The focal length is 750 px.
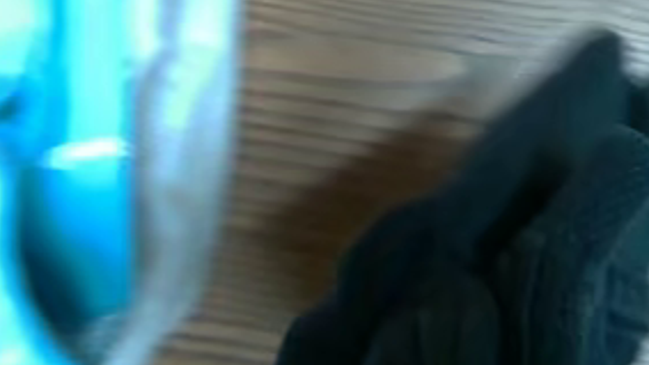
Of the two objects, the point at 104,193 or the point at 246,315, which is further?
the point at 246,315

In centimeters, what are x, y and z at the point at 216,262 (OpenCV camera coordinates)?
(-4.2, 3.2, 31.1)

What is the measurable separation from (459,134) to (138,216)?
126 mm

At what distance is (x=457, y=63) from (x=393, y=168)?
0.165 feet

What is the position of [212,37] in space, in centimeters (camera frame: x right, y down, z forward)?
(-4.2, -5.5, 28.9)

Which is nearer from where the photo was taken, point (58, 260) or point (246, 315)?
point (58, 260)

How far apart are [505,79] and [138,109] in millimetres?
141

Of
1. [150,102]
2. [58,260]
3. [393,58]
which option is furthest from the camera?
[393,58]

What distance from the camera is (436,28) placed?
30.1 centimetres

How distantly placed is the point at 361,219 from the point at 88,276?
10.5cm

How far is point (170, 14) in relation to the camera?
0.898 feet

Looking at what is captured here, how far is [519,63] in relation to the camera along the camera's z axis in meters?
0.294

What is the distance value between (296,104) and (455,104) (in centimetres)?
6.5

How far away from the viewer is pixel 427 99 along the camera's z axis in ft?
0.984

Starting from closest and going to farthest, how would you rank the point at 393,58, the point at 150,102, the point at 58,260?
the point at 58,260 < the point at 150,102 < the point at 393,58

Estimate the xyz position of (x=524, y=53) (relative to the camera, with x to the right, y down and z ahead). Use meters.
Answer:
(0.082, -0.052, 0.295)

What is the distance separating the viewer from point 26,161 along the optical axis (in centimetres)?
23.7

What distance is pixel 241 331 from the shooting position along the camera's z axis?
12.16 inches

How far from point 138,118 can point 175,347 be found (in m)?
0.101

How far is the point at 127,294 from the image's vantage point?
264mm

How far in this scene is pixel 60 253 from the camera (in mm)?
249

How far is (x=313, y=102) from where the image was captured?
307 millimetres
